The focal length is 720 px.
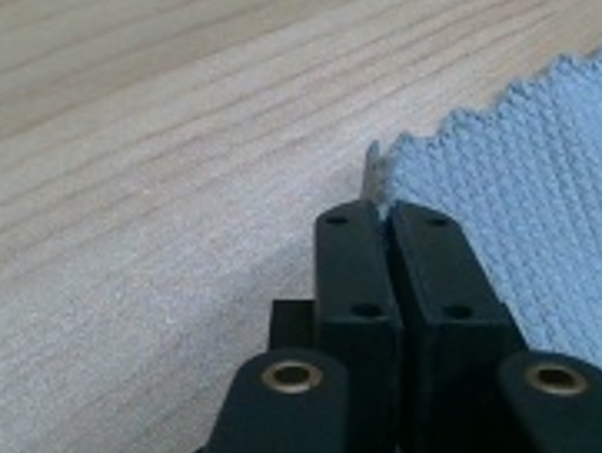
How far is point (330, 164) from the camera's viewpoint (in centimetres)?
12.9

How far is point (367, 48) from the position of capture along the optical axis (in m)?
0.145

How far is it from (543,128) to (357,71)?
3.8 centimetres

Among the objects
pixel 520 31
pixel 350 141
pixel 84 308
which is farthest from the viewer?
pixel 520 31

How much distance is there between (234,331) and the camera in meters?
0.110

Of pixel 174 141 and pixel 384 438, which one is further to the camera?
pixel 174 141

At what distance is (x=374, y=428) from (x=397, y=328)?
0.011m

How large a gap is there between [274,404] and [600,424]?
2.9 cm

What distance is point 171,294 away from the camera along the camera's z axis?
0.369ft

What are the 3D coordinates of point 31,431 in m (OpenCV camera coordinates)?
(-0.037, 0.028, 0.099)

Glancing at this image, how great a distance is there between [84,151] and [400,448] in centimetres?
7.4

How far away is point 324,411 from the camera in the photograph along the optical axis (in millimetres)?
66

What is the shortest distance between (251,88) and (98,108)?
28 millimetres

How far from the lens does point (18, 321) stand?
0.107 meters

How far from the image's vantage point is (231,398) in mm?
68

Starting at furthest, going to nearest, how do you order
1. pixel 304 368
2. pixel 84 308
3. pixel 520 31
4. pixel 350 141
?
pixel 520 31
pixel 350 141
pixel 84 308
pixel 304 368

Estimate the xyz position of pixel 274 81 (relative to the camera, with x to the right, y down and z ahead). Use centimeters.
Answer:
(-0.5, -2.7, 13.7)

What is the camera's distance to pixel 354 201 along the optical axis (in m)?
0.115

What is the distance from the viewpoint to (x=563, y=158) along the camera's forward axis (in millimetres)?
119

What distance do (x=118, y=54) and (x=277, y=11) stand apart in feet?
0.110

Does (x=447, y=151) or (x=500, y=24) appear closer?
(x=447, y=151)

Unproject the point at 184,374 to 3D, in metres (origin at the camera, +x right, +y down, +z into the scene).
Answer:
(-0.017, 0.022, 0.106)

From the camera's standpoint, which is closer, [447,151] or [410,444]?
[410,444]
